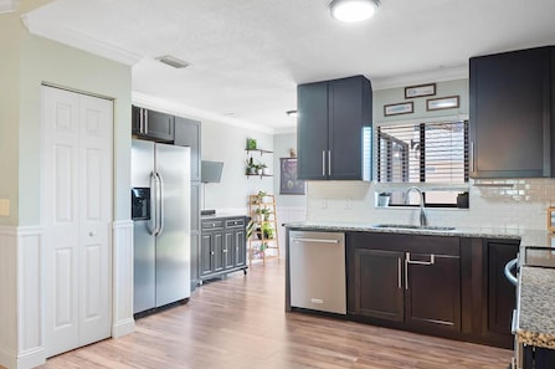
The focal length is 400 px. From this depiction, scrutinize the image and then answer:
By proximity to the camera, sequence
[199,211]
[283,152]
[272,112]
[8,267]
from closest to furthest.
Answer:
[8,267] → [199,211] → [272,112] → [283,152]

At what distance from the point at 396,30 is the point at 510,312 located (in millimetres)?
2319

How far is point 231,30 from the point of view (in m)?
3.07

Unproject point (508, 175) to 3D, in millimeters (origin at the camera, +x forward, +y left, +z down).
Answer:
(3322, -1921, -69)

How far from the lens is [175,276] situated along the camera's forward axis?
14.3ft

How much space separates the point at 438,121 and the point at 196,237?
310cm

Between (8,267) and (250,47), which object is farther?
(250,47)

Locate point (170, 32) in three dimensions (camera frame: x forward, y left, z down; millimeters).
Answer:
(3133, 811, -1148)

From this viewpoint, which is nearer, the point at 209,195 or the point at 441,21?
the point at 441,21

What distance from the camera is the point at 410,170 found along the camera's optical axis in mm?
4086

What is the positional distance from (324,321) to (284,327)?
427mm

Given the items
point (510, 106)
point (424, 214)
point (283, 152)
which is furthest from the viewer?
point (283, 152)

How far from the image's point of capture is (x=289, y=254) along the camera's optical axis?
13.4 ft

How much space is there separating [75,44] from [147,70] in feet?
3.13

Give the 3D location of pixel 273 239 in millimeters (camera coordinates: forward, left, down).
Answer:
(7534, 66, 1038)

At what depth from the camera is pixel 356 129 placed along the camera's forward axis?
406 cm

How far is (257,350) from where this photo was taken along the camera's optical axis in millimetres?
3071

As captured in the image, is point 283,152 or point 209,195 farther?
point 283,152

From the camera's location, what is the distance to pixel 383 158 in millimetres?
4264

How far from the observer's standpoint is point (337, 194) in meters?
4.46

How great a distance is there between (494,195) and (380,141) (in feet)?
4.04

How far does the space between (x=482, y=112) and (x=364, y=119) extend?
1.09 m

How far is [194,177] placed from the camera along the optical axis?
16.2 feet
